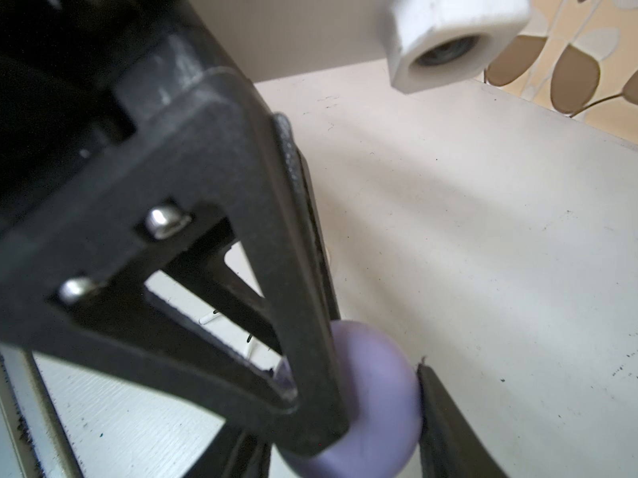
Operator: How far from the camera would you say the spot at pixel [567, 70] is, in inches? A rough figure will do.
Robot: Roughly 16 inches.
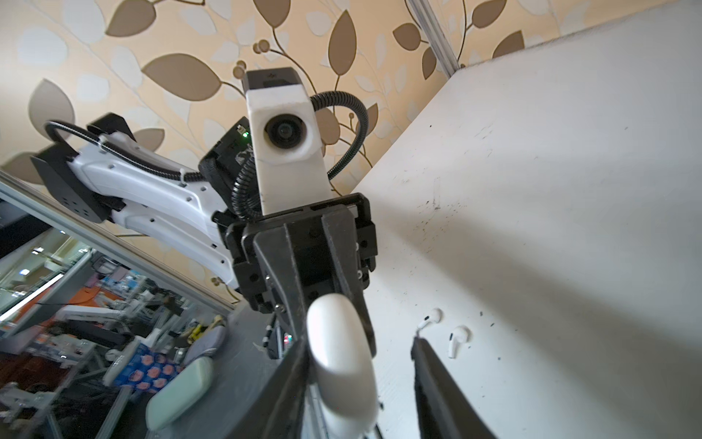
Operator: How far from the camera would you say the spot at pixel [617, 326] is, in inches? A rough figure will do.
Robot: Roughly 8 inches.
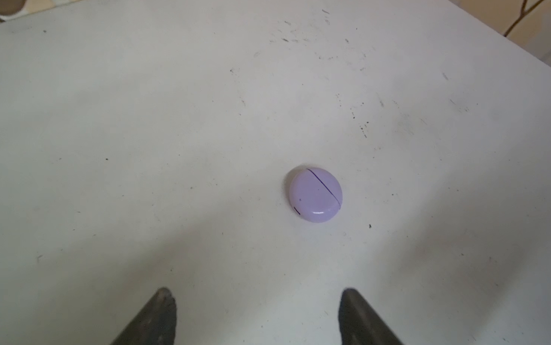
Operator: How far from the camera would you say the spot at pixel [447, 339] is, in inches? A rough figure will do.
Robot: Roughly 9 inches.
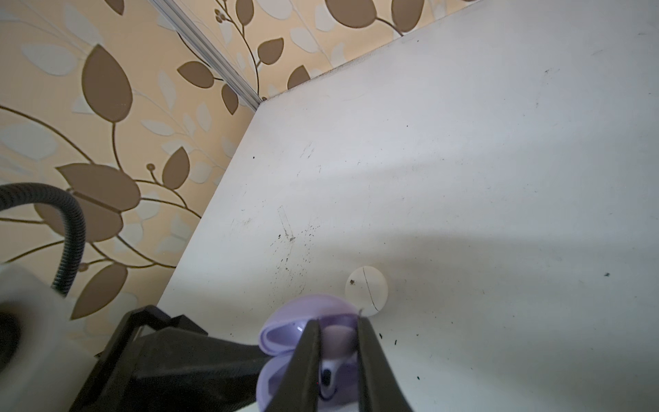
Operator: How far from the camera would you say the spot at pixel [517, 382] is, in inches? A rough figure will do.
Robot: Roughly 7 inches.
